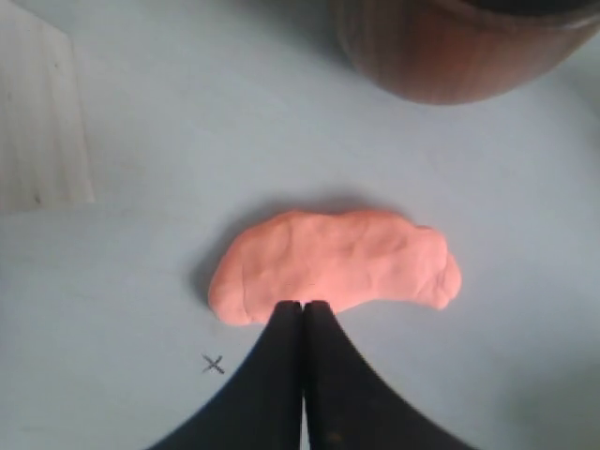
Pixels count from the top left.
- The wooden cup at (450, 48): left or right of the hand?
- Right
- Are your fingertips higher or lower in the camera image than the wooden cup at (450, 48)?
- Lower
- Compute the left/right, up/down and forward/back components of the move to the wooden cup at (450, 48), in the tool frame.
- Right 1.2 inches, up 2.8 inches, forward 0.2 inches
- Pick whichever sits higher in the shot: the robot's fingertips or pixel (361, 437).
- The robot's fingertips
